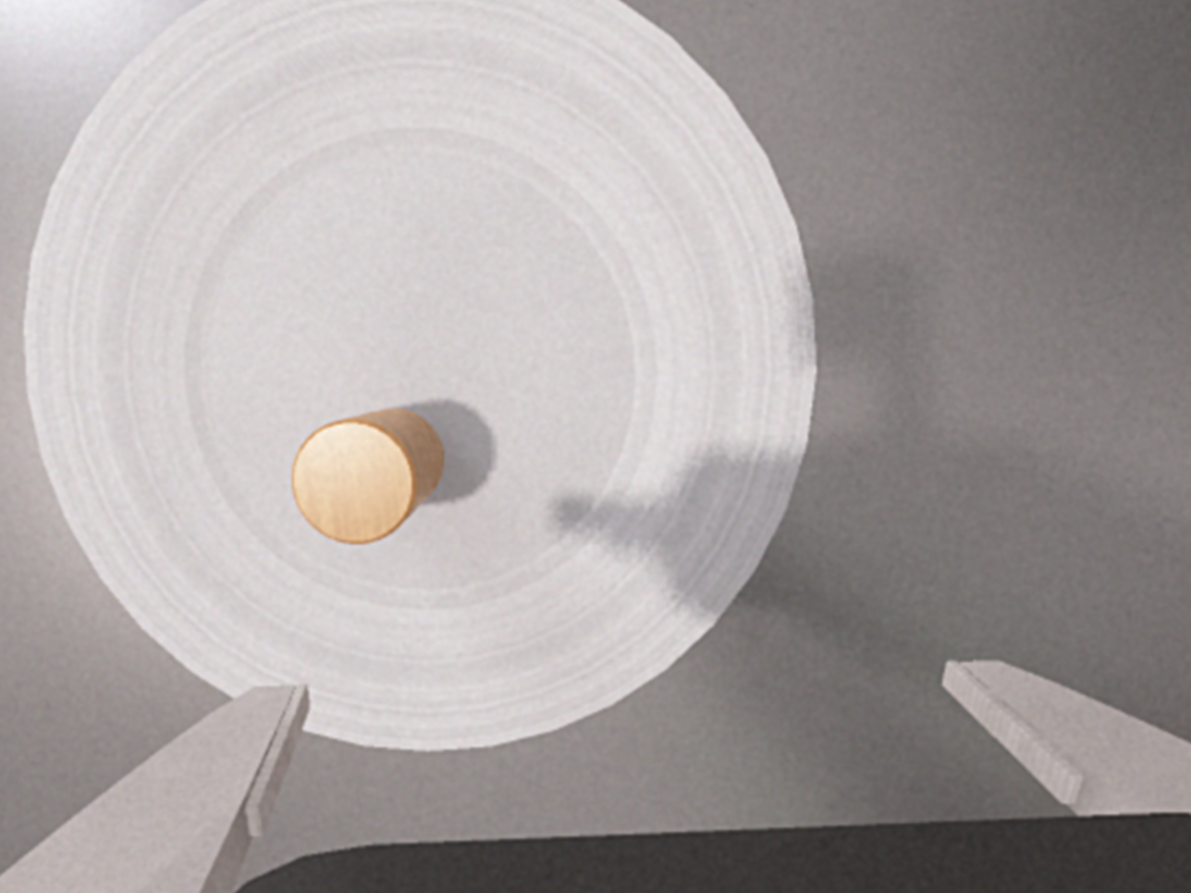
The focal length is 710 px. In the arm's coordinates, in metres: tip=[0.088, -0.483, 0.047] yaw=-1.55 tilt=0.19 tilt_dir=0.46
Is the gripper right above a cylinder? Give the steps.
Cylinder: pixel (366, 473)
Going straight down, the gripper lands at: (587, 513)
Gap right in the image ≈ -0.066 m
Gap up in the image ≈ 0.024 m
Image right, in the arm's axes = (cos(yaw), sin(yaw)) = (cos(-1.55), sin(-1.55)) = (0.021, -1.000)
Image up, in the arm's axes = (-sin(yaw), cos(yaw)) = (1.000, 0.021)
Move = gap right × image right + gap up × image up = -0.066 × (0.021, -1.000) + 0.024 × (1.000, 0.021) = (0.023, 0.067) m
Goal = tip + move = (0.088, -0.483) + (0.023, 0.067) = (0.111, -0.416) m
Distance to move = √(0.023² + 0.067²) = 0.071 m
Lined up (within 0.02 m)? 0.071 ≥ 0.02, so no
